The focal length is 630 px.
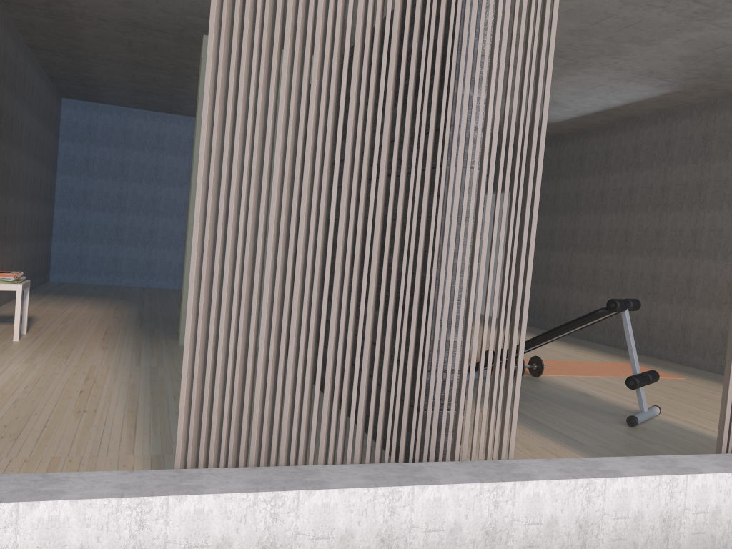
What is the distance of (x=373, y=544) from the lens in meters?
1.77

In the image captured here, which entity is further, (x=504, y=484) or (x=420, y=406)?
(x=420, y=406)

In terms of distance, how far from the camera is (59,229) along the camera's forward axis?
961 cm

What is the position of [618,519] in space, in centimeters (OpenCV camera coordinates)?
(81, 79, 204)

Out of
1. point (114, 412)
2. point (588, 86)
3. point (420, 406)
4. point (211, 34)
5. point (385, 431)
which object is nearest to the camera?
point (211, 34)

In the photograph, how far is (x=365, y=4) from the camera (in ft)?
6.22

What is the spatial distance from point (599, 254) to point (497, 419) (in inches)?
253

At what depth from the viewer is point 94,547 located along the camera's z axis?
5.02 ft

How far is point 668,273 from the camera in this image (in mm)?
6926

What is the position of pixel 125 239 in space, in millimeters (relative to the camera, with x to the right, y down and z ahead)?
(-3764, -554, 9920)

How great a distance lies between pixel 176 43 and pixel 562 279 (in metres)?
5.67

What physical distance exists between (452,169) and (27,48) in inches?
258

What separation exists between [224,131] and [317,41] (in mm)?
374

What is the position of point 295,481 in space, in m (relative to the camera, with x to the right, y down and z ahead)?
(-0.19, 0.57, 1.75)

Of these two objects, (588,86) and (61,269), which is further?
(61,269)

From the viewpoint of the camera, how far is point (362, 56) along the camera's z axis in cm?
192

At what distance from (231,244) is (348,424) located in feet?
5.74

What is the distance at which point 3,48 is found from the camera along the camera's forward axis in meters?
5.78

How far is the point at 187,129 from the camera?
10107mm

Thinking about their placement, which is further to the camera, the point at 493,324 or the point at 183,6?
the point at 183,6

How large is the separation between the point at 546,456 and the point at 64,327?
4.30 m

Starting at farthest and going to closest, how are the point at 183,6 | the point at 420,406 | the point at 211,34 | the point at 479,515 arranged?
the point at 183,6 → the point at 420,406 → the point at 479,515 → the point at 211,34

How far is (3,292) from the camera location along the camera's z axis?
657cm
